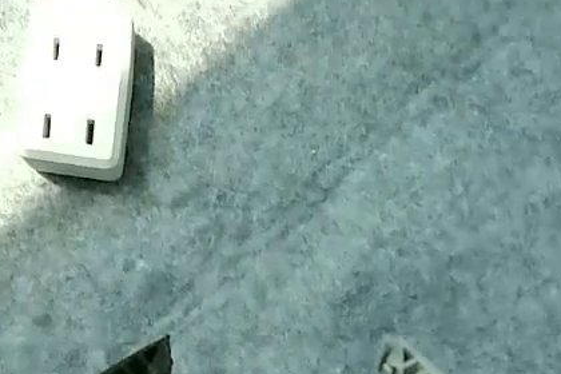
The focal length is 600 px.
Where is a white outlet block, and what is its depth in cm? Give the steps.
Pixel: (79, 83)
Endpoints: (21, 74), (131, 81)
Apparent size = √((131 - 21)² + (81 - 74)²) = 110 px
Real size ≈ 3.0 cm
Distance = focal length × real size / apparent size = 600 × 3.0 / 110 = 16.4 cm
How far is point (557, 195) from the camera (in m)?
0.19
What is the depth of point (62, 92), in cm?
16.9
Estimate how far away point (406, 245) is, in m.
0.19
